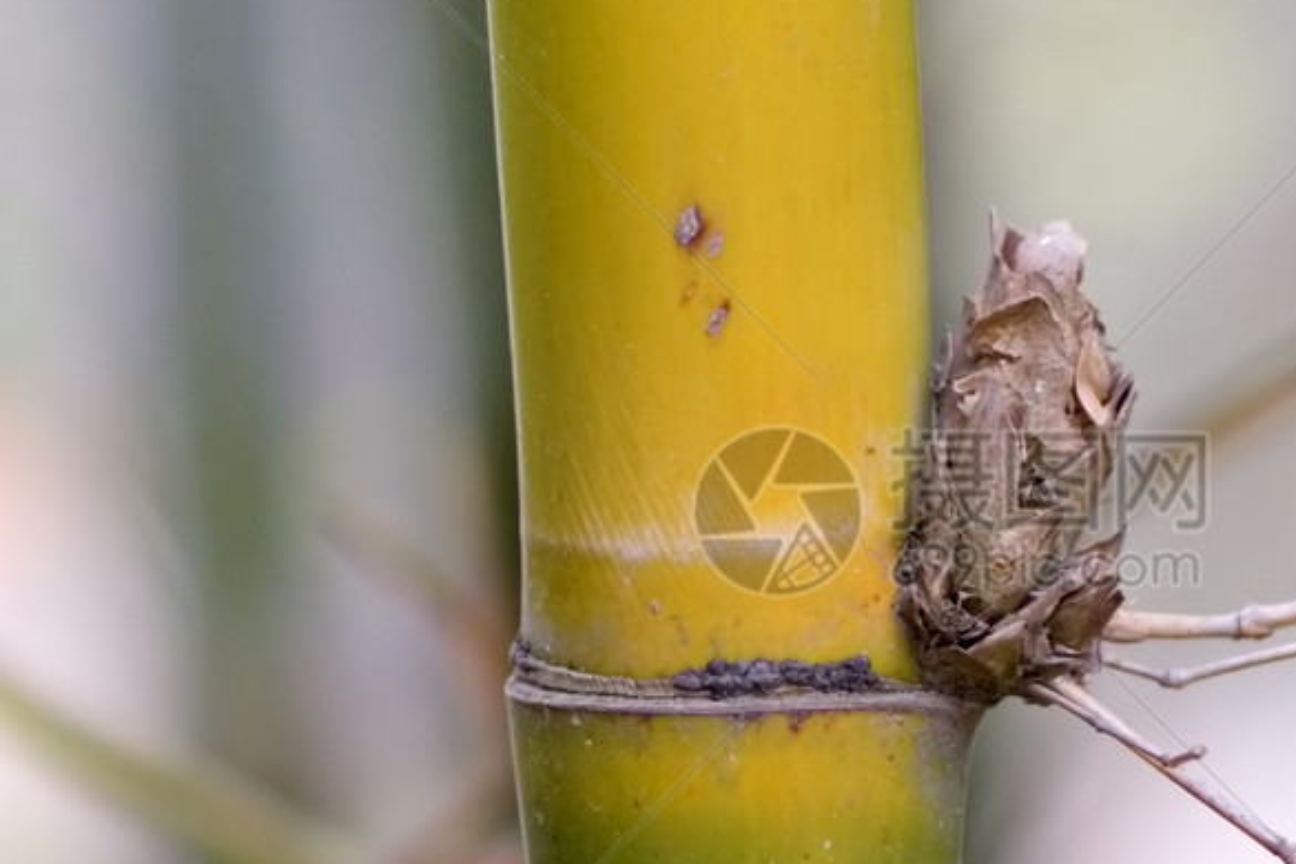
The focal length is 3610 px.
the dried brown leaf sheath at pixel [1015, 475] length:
4 cm
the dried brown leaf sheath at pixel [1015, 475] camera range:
27 cm
